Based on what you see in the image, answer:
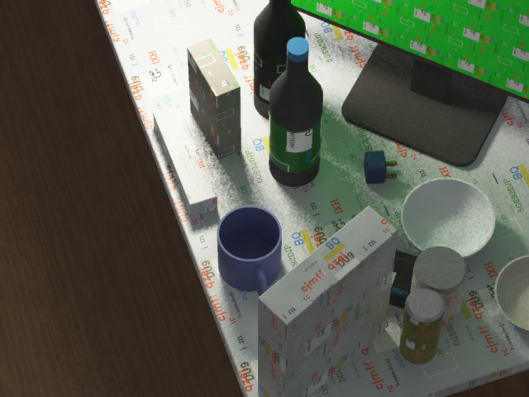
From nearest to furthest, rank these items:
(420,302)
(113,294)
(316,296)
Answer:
1. (316,296)
2. (420,302)
3. (113,294)

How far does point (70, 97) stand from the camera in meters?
3.715

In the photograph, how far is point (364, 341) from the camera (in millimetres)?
2568

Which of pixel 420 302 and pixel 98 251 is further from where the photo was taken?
pixel 98 251

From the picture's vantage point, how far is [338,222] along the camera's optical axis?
2691mm

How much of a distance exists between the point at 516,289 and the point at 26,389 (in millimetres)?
1115

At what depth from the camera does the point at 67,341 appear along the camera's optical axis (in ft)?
11.237

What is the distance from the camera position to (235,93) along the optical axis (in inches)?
103.24

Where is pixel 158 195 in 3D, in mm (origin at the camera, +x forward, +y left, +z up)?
(3594, 208, 6)

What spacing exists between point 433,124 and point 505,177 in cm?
13.6

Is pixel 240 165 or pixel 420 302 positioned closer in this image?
pixel 420 302

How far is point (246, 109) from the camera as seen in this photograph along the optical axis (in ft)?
9.173

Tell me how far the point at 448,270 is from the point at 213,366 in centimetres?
96.5

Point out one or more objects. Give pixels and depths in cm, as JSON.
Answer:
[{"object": "bowl", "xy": [448, 216], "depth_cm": 269.3}, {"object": "mug", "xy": [250, 248], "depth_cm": 266.3}]

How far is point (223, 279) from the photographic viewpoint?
263.9cm

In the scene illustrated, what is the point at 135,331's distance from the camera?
3437 millimetres

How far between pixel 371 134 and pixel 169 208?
0.885 m

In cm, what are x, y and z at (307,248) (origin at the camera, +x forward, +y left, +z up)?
(266.8, -6.2, -7.3)
